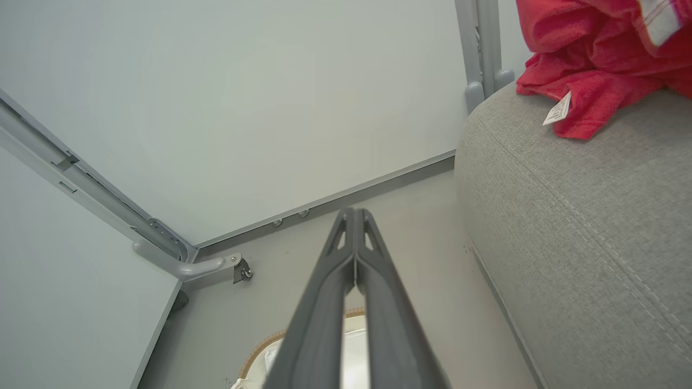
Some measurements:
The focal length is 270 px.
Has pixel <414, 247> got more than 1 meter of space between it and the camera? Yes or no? no
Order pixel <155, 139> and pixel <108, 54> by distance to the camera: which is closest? pixel <108, 54>
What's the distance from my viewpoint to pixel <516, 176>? about 0.270 meters
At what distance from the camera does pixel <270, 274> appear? about 0.783 meters
